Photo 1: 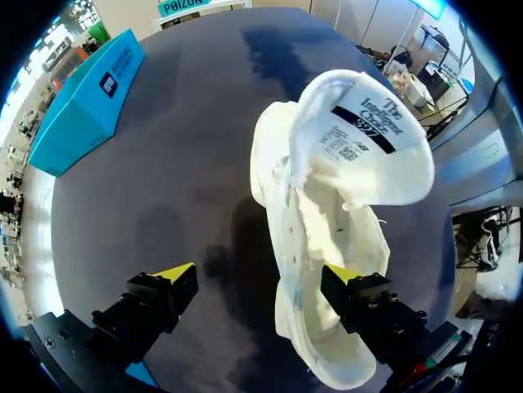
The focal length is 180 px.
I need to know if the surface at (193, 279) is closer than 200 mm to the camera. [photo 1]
yes
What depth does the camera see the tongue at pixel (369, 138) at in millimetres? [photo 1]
68
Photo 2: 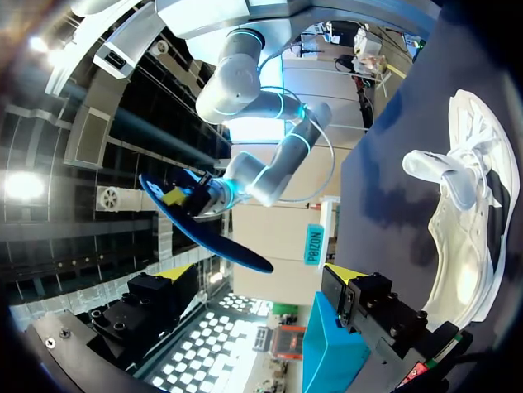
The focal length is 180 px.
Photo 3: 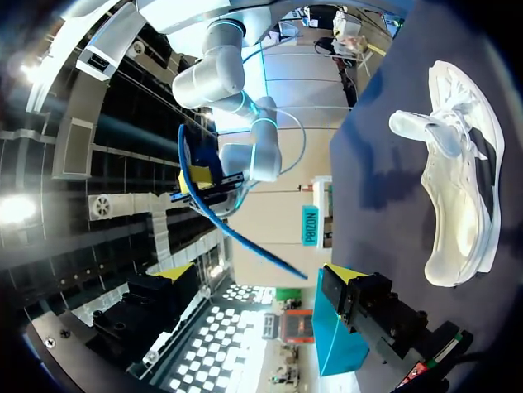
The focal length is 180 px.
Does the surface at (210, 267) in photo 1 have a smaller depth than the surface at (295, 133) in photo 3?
yes
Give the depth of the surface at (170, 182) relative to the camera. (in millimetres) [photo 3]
5062
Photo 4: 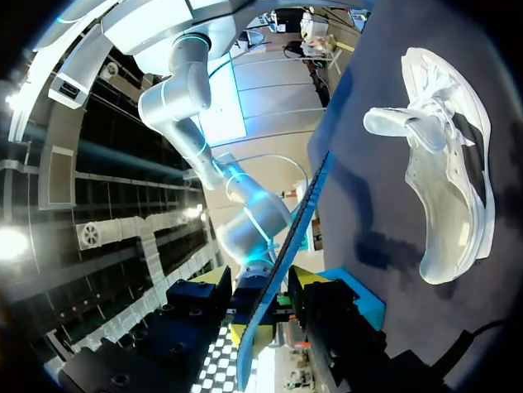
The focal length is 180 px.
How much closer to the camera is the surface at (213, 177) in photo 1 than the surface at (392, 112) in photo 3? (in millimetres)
86
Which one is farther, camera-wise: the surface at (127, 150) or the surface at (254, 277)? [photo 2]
surface at (127, 150)
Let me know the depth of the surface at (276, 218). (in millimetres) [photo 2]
2327
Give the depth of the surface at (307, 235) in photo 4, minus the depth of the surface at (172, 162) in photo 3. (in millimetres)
-3354
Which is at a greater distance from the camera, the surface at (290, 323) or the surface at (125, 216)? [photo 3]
surface at (125, 216)
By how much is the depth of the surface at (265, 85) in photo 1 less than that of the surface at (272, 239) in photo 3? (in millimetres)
2193
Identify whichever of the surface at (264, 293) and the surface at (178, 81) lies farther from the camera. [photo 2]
surface at (178, 81)
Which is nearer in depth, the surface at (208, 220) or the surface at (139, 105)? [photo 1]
surface at (208, 220)
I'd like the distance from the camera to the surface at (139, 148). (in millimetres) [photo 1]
232
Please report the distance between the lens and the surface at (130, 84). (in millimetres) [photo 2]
2933
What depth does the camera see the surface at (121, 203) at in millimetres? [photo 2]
3370
